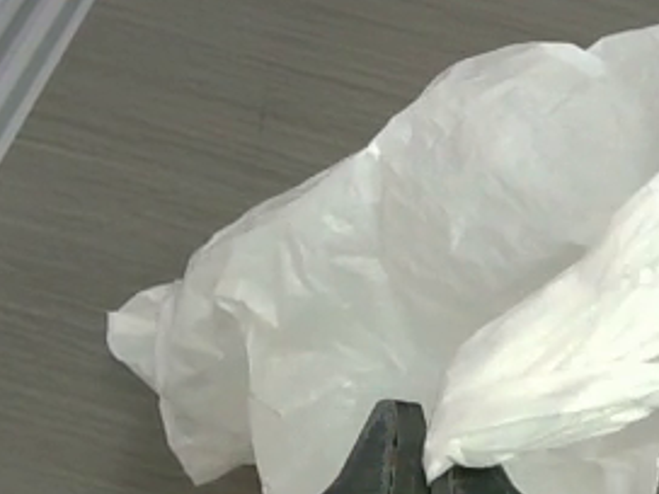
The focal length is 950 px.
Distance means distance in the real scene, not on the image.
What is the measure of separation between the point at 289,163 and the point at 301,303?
28.3 cm

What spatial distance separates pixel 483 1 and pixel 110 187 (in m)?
0.257

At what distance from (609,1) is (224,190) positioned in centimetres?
28.5

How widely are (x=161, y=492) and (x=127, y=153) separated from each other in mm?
183

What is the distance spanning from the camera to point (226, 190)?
500 mm

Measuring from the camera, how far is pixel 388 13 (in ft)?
1.901

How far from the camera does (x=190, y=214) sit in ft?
1.606

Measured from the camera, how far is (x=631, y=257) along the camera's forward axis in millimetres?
126

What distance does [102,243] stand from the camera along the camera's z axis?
1.563 ft

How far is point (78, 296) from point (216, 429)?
15.0 centimetres

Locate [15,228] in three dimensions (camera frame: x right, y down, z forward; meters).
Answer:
(-0.148, -0.008, 0.477)

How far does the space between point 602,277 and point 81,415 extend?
1.117 feet

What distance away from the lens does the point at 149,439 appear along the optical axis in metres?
0.422

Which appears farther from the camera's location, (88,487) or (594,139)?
(88,487)

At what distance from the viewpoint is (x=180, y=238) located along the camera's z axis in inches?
18.95

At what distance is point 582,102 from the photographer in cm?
18.0

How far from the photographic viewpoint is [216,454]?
0.353 meters

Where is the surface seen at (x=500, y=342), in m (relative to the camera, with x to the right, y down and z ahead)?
(0.024, 0.013, 0.129)

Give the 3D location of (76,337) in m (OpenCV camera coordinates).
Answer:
(-0.114, 0.042, 0.447)
